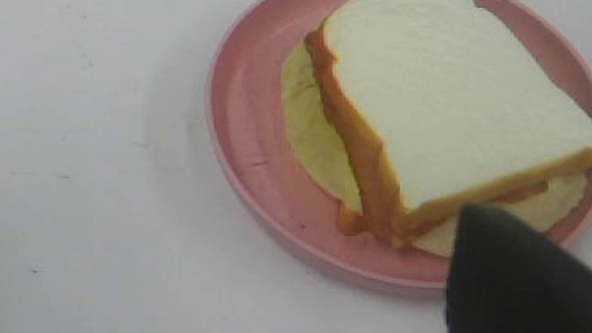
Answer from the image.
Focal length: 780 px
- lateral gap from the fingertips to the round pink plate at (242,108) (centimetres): right 2.0
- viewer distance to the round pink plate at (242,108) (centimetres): 44.1
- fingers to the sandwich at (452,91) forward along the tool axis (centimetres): 25.3
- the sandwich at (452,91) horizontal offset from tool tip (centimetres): right 12.1
